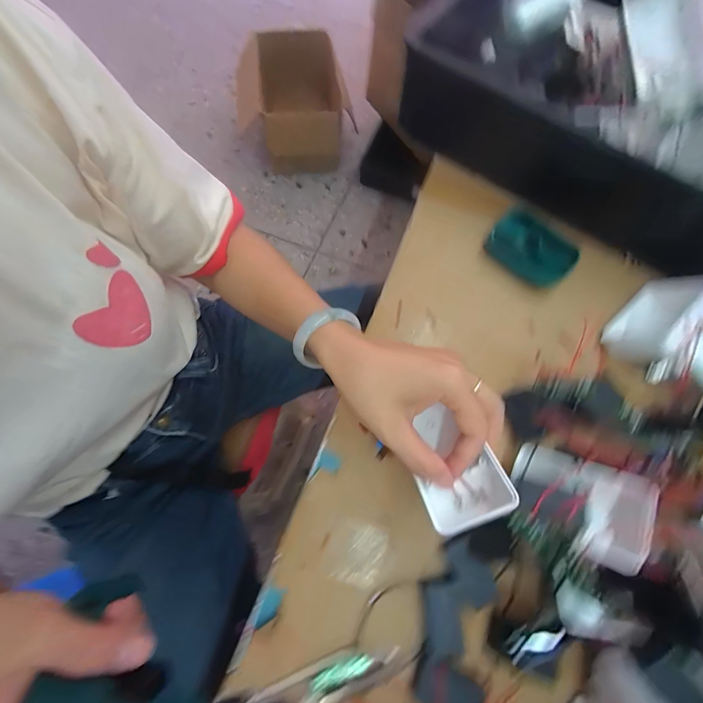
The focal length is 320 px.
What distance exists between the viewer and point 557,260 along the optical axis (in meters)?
0.35

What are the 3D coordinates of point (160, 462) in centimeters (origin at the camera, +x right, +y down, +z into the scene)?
(-22.5, 13.1, 38.2)

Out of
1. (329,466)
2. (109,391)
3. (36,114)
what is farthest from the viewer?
(329,466)

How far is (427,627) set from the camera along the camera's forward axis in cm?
25.4

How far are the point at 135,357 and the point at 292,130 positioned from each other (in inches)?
52.82

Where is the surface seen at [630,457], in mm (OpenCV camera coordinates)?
(228, 87, 265)

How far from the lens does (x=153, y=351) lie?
0.844 feet

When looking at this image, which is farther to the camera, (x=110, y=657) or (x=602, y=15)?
(x=602, y=15)

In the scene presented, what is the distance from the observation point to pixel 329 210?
4.306 ft

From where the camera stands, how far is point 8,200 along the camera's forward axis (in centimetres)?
16.0

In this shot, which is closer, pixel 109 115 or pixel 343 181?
pixel 109 115

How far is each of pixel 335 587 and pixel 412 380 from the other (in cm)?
19.1

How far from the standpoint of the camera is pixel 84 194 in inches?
7.83

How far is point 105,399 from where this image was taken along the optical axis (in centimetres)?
24.0

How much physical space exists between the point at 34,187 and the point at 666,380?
1.681 ft

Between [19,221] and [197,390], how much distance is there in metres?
0.25

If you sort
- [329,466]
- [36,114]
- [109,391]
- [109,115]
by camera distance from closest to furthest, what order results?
[36,114] → [109,115] → [109,391] → [329,466]

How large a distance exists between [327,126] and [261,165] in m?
0.33

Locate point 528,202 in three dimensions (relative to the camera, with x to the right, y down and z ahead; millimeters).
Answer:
(216, -182, 396)

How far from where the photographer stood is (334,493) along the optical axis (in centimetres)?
29.3

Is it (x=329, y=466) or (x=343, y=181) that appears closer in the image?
(x=329, y=466)

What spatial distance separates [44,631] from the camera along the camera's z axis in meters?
0.17

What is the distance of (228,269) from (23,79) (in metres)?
0.17
